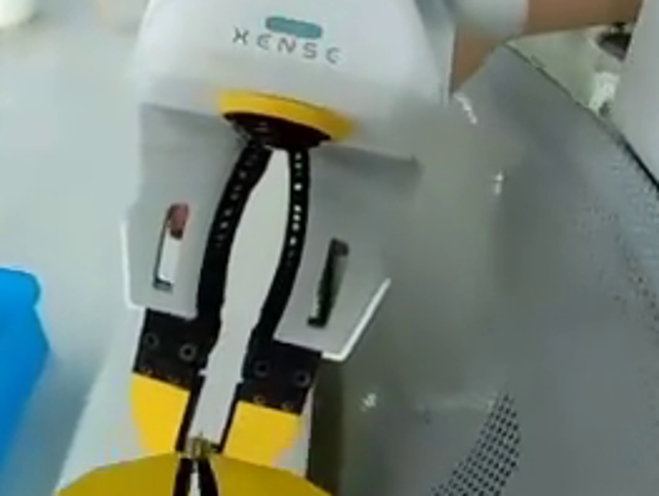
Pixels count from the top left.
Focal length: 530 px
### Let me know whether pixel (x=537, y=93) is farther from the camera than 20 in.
nope

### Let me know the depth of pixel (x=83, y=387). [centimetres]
25.6 cm

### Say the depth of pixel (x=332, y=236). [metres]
0.156 m

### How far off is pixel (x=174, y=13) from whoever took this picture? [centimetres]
8.8 cm

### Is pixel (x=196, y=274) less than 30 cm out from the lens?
yep

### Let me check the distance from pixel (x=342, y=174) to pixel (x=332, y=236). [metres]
0.019 m

